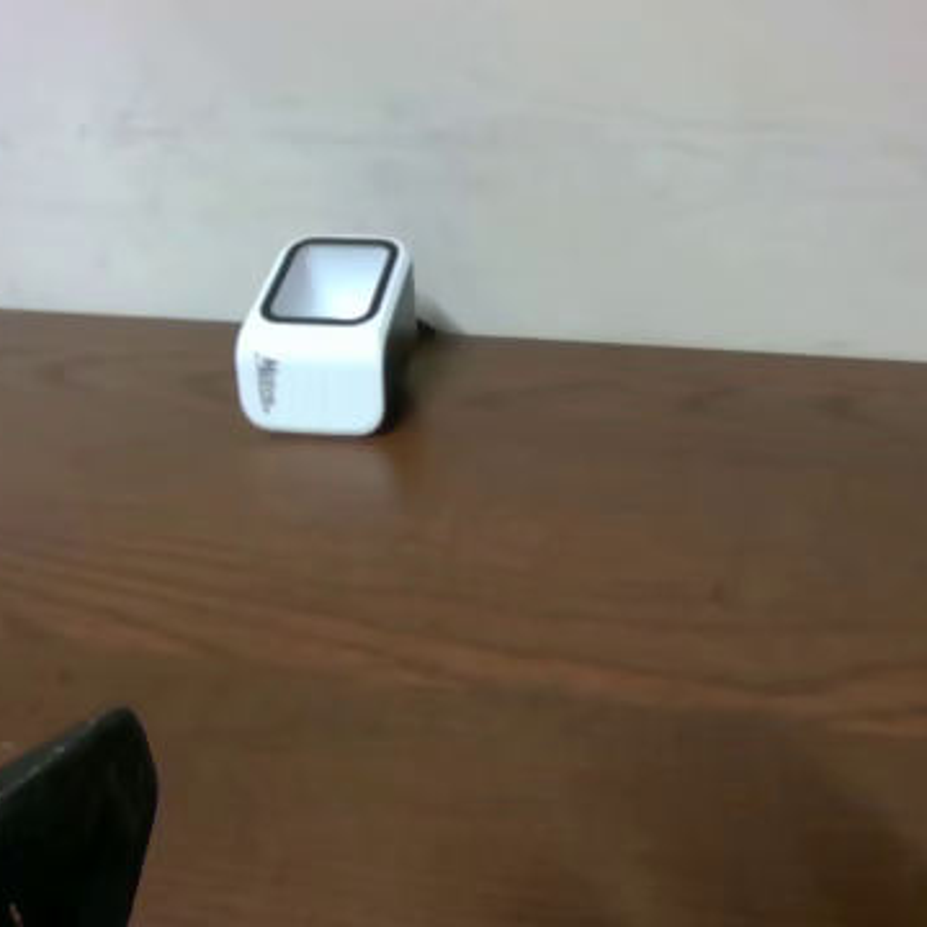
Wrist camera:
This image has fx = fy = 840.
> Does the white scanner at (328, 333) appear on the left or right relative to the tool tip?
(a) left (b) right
(a)
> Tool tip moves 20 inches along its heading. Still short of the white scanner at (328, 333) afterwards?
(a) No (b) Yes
(a)
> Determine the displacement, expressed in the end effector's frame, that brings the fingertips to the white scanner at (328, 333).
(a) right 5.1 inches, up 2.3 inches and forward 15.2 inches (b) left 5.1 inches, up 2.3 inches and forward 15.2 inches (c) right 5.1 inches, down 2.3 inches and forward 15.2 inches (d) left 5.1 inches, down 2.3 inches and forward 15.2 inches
(d)
